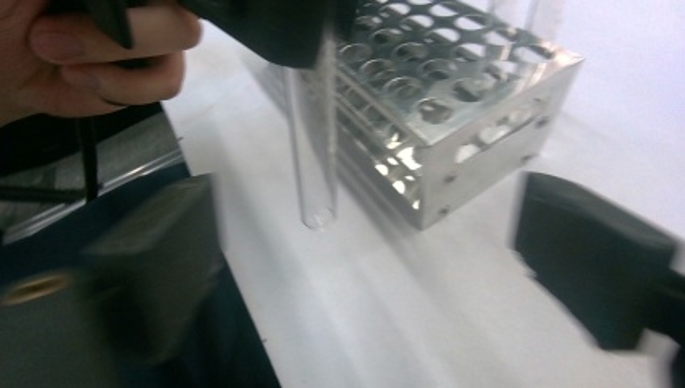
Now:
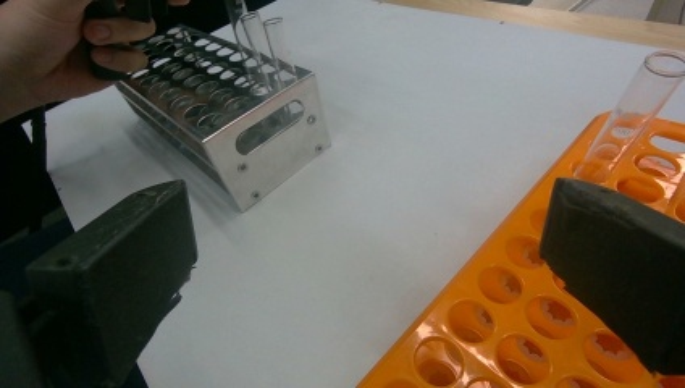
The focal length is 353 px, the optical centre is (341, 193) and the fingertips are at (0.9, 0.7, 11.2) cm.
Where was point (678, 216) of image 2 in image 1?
out of view
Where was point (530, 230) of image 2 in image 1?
out of view
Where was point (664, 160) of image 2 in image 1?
out of view
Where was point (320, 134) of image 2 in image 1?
[537, 141]
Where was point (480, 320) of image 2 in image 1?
out of view
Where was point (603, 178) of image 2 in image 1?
out of view
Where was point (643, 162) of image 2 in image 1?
out of view
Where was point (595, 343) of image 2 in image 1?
out of view
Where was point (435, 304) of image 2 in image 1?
out of view
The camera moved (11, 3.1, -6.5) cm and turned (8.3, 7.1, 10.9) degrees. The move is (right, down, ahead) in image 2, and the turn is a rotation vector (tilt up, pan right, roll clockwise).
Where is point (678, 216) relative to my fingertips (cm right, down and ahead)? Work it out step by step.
Same point in image 1: out of view, so can't triangulate
Depth by eye: about 16.3 cm
Right of the camera = (x - centre x) * depth / focal length = (678 - 341) * 16.3 / 353 = 15.6 cm
Down from the camera = (y - centre y) * depth / focal length = (216 - 193) * 16.3 / 353 = 1.1 cm
Offset = (right, down, depth) - fingertips = (15.6, 1.1, 16.3) - (0.9, 0.7, 11.2) = (14.7, 0.4, 5.1) cm
Between the fingers? no
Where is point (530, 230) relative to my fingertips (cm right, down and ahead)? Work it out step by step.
Same point in image 1: out of view, so can't triangulate
Depth by eye: about 17.1 cm
Right of the camera = (x - centre x) * depth / focal length = (530 - 341) * 17.1 / 353 = 9.2 cm
Down from the camera = (y - centre y) * depth / focal length = (230 - 193) * 17.1 / 353 = 1.8 cm
Offset = (right, down, depth) - fingertips = (9.2, 1.8, 17.1) - (0.9, 0.7, 11.2) = (8.3, 1.1, 5.9) cm
Between the fingers? no
